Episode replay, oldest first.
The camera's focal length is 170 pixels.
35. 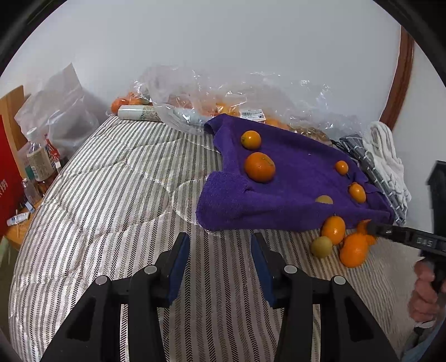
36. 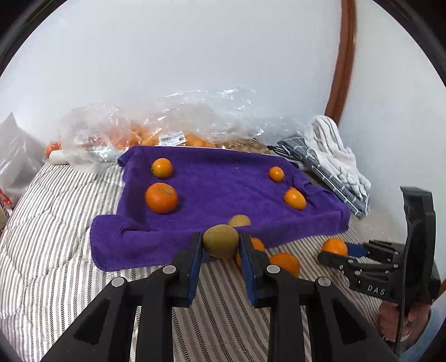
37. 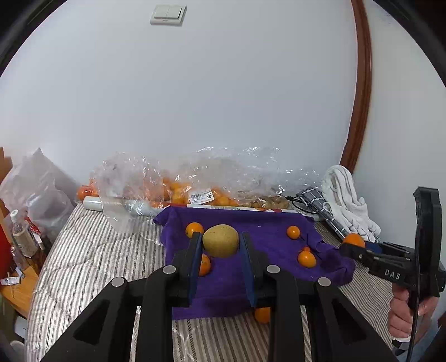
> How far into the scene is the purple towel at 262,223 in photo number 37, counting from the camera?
The scene depth at the purple towel at 262,223 in photo number 37 is 39.5 cm.
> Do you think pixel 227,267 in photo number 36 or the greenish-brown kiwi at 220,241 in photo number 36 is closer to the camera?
Between the greenish-brown kiwi at 220,241 in photo number 36 and pixel 227,267 in photo number 36, the nearer to the camera turns out to be the greenish-brown kiwi at 220,241 in photo number 36.
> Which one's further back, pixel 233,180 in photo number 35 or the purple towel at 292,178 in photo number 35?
Of pixel 233,180 in photo number 35 and the purple towel at 292,178 in photo number 35, the camera is farther from the purple towel at 292,178 in photo number 35.
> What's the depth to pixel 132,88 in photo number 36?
Pixel 132,88 in photo number 36 is at a depth of 32.7 cm.
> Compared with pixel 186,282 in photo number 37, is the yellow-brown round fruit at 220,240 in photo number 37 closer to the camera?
no
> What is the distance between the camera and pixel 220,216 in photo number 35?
Pixel 220,216 in photo number 35 appears at a camera distance of 15.2 cm.
